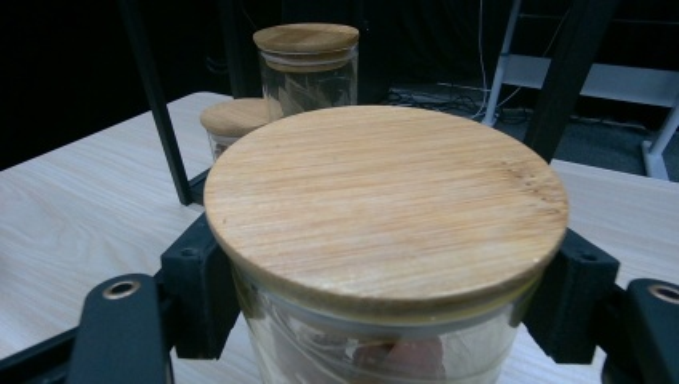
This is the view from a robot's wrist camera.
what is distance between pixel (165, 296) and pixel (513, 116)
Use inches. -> 87.6 inches
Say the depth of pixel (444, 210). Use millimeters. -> 65 millimeters
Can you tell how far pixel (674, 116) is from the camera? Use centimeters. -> 149.1 centimeters
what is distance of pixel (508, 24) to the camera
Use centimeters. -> 159.6 centimeters
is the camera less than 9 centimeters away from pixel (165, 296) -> Yep
